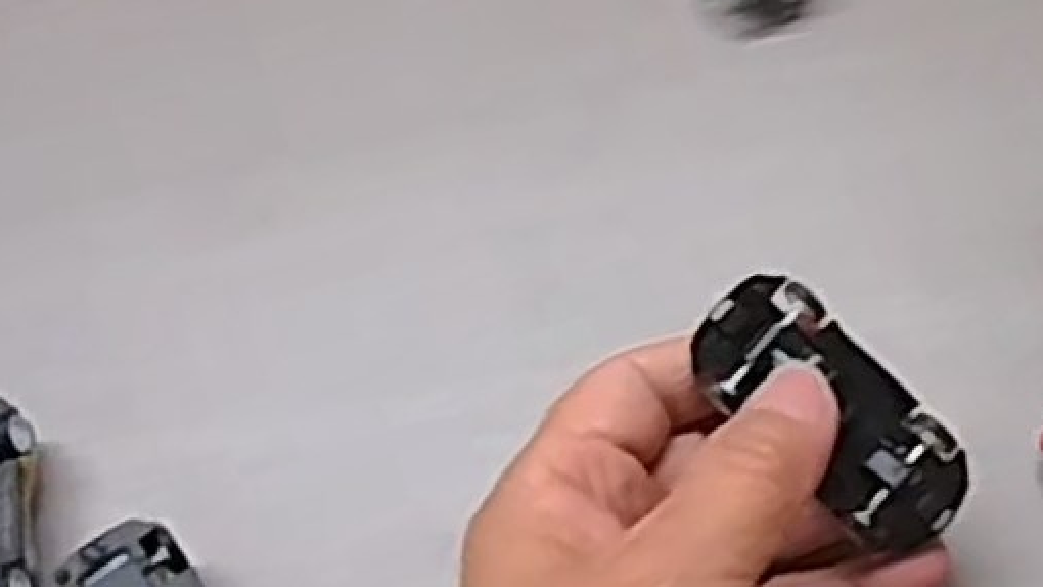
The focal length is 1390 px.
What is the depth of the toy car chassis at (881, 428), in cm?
29.5
